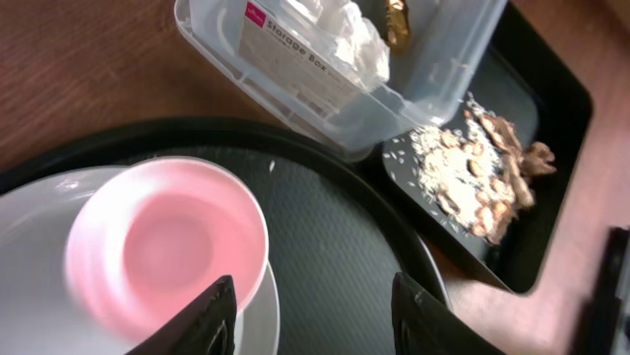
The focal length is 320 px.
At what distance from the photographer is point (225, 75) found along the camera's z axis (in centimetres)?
25.2

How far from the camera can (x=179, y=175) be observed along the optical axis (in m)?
0.147

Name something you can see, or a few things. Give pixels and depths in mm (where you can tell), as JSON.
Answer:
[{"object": "clear tub", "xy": [325, 73]}, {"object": "tissue", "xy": [340, 25], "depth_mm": 249}, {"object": "pink cup", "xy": [168, 248], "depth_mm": 207}]

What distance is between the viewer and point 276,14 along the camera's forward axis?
0.169 m

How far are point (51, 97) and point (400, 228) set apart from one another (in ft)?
0.884

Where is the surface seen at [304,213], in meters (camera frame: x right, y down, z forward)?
(-0.009, 0.028, 0.252)

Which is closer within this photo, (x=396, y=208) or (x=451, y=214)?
(x=396, y=208)

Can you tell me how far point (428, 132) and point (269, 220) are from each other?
0.181 m

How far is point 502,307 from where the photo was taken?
311 millimetres

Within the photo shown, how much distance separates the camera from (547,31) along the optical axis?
439 mm

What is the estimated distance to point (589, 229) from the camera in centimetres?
38.6

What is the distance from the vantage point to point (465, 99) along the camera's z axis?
1.133 ft

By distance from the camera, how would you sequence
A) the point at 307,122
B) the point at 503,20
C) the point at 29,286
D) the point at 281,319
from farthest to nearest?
the point at 503,20 > the point at 307,122 > the point at 281,319 > the point at 29,286

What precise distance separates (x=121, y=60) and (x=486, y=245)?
1.157 ft

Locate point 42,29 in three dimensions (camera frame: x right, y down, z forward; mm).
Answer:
(-187, -102, 216)

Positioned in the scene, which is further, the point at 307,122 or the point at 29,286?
the point at 307,122

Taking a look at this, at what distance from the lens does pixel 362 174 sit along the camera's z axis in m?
0.261

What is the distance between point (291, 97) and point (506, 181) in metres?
0.247
